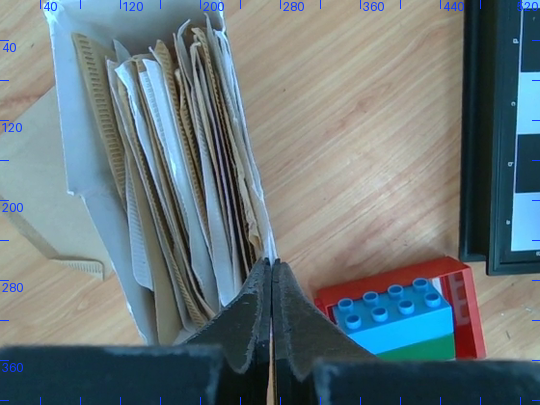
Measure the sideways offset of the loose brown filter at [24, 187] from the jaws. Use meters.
Left by 0.164 meters
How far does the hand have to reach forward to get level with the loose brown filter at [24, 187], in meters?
0.106 meters
